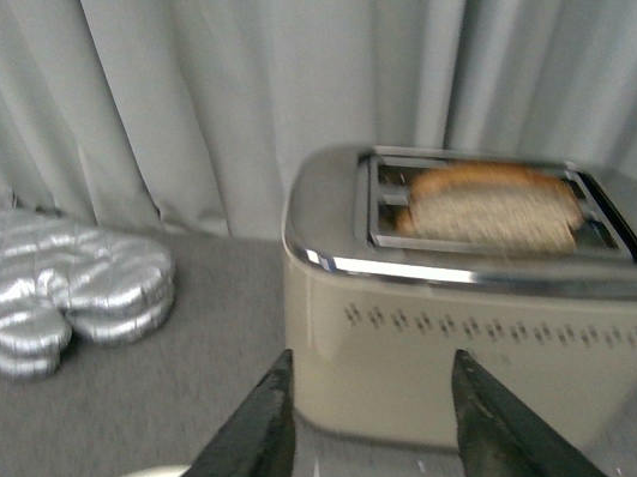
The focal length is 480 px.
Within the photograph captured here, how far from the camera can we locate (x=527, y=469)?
68 millimetres

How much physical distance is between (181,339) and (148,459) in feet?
0.383

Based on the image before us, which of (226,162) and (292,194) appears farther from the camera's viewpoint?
(226,162)

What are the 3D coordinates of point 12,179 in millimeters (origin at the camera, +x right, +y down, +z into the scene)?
(-356, -69, 558)

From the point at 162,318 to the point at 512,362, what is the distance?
1.020ft

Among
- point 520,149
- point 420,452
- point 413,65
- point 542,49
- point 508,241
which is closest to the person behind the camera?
point 508,241

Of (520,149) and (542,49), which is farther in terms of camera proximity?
(520,149)

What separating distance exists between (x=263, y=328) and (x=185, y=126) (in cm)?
22.0

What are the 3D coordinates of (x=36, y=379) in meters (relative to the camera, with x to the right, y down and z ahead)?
(-0.240, 0.120, 0.402)

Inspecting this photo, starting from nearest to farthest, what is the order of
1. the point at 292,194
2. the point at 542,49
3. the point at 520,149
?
the point at 292,194
the point at 542,49
the point at 520,149

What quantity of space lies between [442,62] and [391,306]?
25.7 cm

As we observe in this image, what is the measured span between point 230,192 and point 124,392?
253mm

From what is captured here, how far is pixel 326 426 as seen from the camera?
354mm

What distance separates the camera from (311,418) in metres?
0.355

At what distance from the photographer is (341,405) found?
13.16 inches

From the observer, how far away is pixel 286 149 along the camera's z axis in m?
0.488

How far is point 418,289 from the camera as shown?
261mm

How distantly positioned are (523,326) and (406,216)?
0.308 feet

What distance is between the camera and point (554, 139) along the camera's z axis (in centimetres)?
49.7

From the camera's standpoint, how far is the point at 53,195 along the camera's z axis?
567 mm

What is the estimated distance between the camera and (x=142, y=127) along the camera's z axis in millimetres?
476

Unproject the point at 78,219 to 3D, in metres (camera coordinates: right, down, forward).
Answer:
(-0.292, -0.022, 0.583)

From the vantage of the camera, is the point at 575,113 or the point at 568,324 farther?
the point at 575,113
